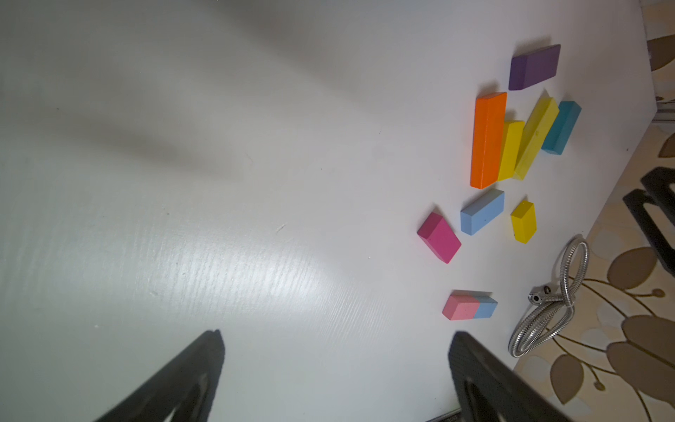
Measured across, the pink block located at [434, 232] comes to 3.1 centimeters.
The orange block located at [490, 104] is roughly 2.9 centimeters across.
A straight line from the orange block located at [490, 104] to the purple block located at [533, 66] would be 6.6 centimeters long.
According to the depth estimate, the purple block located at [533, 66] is 23.8 centimeters from the camera.
